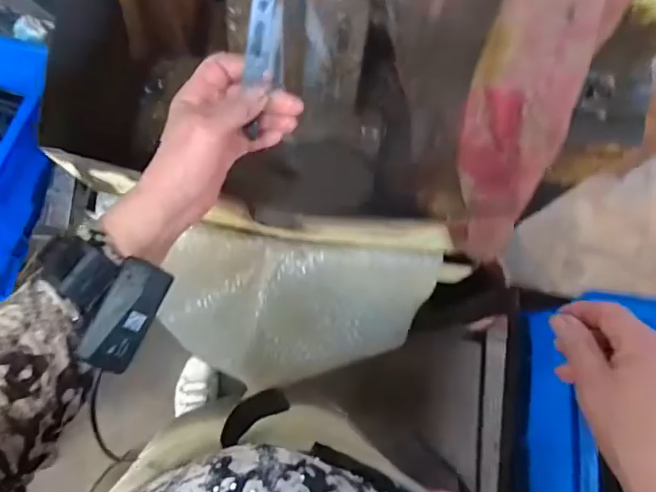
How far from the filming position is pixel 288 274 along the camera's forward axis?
57.1 centimetres

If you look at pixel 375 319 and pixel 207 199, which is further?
pixel 375 319

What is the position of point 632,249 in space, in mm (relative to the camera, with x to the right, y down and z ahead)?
(803, 7, 1455)

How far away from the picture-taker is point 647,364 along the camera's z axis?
339mm

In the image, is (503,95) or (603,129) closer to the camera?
(503,95)

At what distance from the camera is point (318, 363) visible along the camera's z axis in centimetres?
65.8

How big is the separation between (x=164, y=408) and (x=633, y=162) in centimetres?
142.7

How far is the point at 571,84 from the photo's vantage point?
1.560 ft

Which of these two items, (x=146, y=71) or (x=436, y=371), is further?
(x=436, y=371)

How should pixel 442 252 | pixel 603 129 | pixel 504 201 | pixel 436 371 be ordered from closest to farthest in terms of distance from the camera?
pixel 504 201 → pixel 442 252 → pixel 603 129 → pixel 436 371

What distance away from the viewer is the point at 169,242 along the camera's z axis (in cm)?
36.7

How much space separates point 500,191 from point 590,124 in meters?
0.325

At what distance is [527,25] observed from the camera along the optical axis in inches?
18.41

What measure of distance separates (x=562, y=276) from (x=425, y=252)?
3.476 ft

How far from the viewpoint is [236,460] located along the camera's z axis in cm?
24.7

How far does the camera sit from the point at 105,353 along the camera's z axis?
1.020 ft

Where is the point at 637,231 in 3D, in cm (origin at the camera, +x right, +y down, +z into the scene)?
(82.2, -4.3, 146.1)

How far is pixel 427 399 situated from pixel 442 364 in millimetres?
100

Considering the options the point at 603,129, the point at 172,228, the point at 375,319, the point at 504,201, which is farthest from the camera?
the point at 603,129

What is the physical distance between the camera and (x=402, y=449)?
134.1 centimetres

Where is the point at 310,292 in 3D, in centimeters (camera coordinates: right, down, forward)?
(-2.1, 5.2, 59.0)

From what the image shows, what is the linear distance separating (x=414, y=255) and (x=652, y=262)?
113.3 cm

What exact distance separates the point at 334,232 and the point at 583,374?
0.295m
